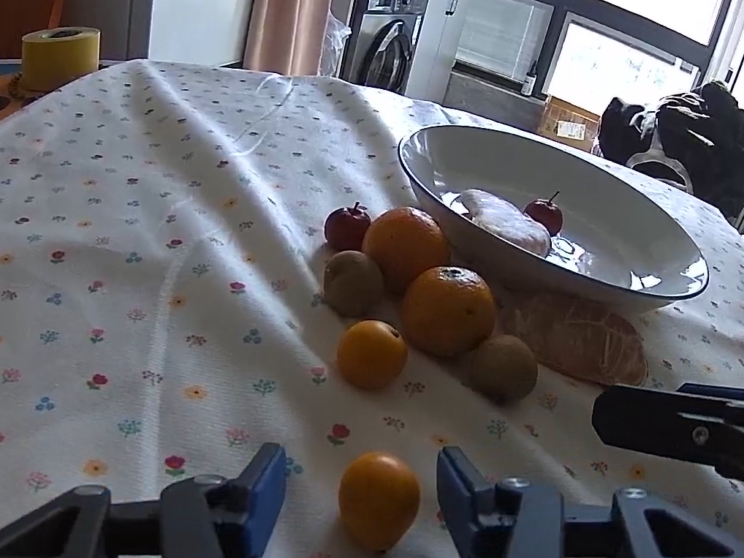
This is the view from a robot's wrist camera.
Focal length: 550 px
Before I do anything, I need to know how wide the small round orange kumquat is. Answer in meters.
About 0.023 meters across.
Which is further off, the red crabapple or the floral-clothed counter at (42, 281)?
The red crabapple is the farther one.
